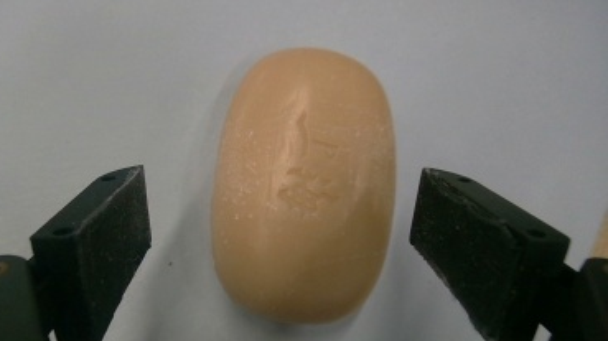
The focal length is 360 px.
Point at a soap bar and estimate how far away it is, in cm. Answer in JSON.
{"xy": [304, 196], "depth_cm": 10.2}
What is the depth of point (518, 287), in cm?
7.0
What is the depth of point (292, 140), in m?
0.105
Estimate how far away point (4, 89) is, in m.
0.136
